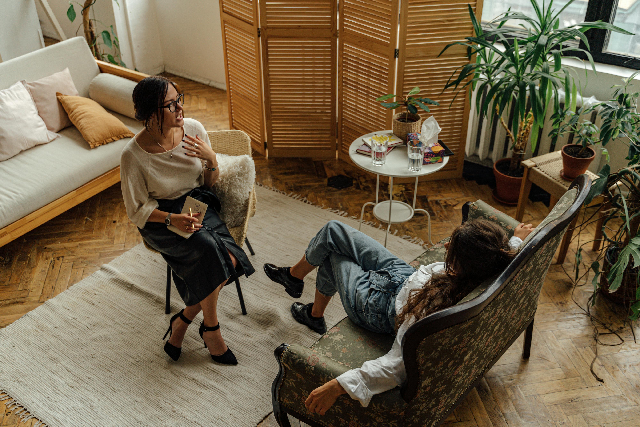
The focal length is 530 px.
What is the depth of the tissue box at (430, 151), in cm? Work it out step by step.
Edge pixels: (416, 132), (437, 163)
Physical size ≈ 19.8 cm
Size in pixels = √((437 − 416)² + (163 − 132)²) = 37 px
Distance from the camera = focal length × physical size / size in pixels = 530 × 19.8 / 37 = 283.6 cm
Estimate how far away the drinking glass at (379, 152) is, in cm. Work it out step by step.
Edge pixels: (379, 134), (379, 165)
Physical size ≈ 16.2 cm
Size in pixels = 165 − 134 = 31 px
Distance from the camera = focal length × physical size / size in pixels = 530 × 16.2 / 31 = 277.0 cm
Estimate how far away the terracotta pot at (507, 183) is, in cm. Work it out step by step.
Edge pixels: (506, 157), (510, 203)
Physical size ≈ 30.9 cm
Size in pixels = √((510 − 506)² + (203 − 157)²) = 46 px
Distance from the camera = focal length × physical size / size in pixels = 530 × 30.9 / 46 = 356.0 cm
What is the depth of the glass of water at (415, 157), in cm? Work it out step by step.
Edge pixels: (416, 139), (416, 171)
Physical size ≈ 16.8 cm
Size in pixels = 171 − 139 = 32 px
Distance from the camera = focal length × physical size / size in pixels = 530 × 16.8 / 32 = 278.2 cm
